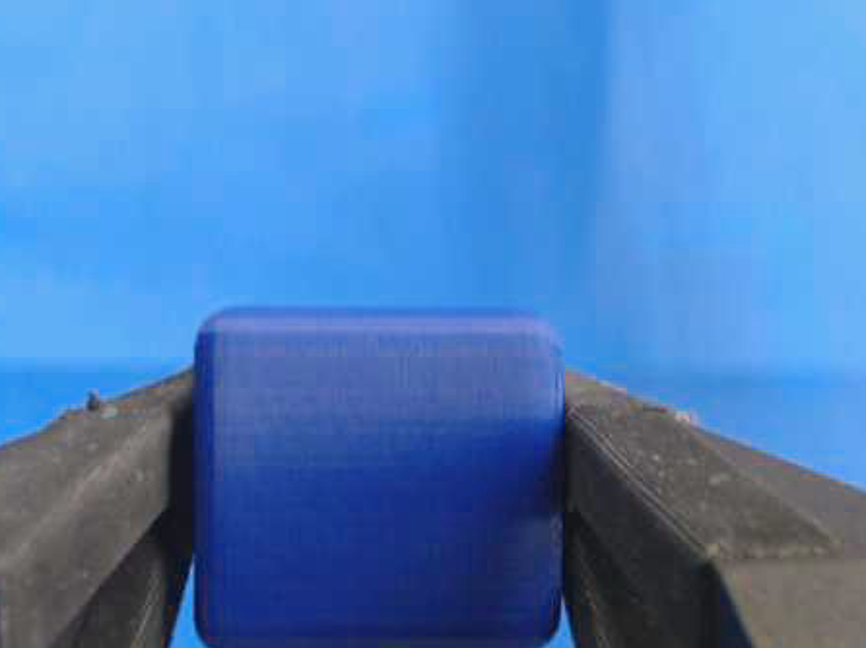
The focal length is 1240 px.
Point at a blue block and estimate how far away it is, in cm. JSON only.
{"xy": [381, 491], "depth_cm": 14.2}
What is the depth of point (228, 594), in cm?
14.1
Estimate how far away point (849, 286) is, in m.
0.431
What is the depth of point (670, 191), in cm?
43.8
